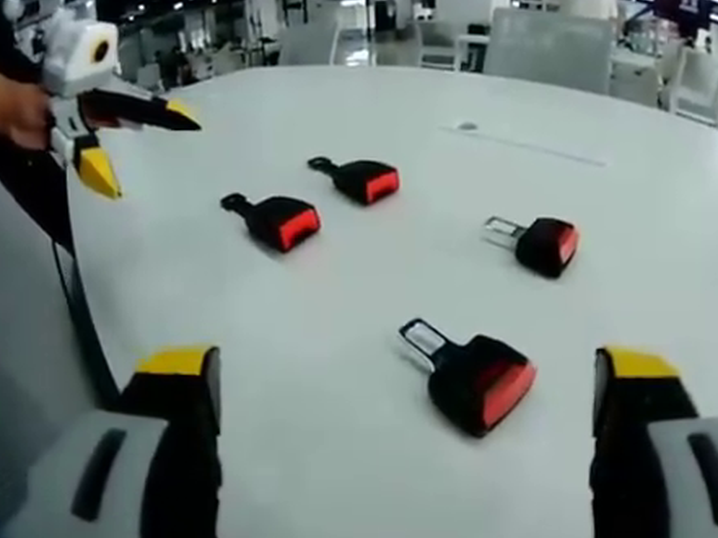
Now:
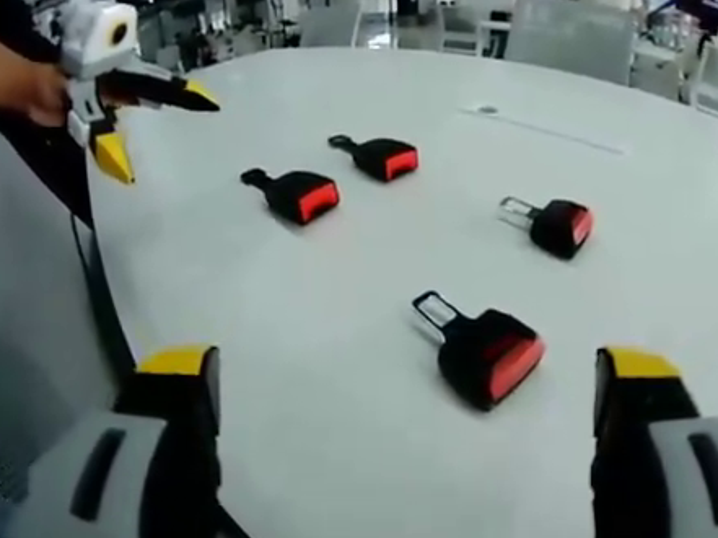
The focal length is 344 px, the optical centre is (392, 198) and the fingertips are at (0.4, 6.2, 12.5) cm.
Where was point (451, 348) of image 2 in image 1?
[441, 375]
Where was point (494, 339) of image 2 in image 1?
[484, 366]
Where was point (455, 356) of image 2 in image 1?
[445, 384]
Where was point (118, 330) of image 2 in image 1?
[102, 361]
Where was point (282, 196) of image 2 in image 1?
[263, 222]
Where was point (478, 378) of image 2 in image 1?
[469, 405]
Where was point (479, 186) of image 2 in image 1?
[461, 206]
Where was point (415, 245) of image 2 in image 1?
[399, 270]
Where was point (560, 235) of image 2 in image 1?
[547, 254]
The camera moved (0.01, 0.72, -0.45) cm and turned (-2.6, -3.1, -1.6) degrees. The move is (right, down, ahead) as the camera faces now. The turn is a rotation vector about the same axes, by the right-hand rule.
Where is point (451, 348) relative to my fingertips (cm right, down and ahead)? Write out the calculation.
Same point in image 1: (441, 375)
Lens distortion: too large to triangulate
Estimated depth: about 17.6 cm
Right of the camera: about 3.3 cm
Down from the camera: about 8.3 cm
From the fingertips = (right, down, depth) - fingertips = (3.3, 8.3, 17.6) - (0.4, 6.2, 12.5) = (2.9, 2.1, 5.1) cm
Would closing now pinch that exact spot? no
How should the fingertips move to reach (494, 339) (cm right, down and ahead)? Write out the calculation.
Same point in image 1: (484, 366)
Lens distortion: too large to triangulate
Estimated depth: about 17.0 cm
Right of the camera: about 5.5 cm
Down from the camera: about 7.7 cm
From the fingertips = (right, down, depth) - fingertips = (5.5, 7.7, 17.0) - (0.4, 6.2, 12.5) = (5.1, 1.5, 4.5) cm
Would closing now pinch that exact spot? no
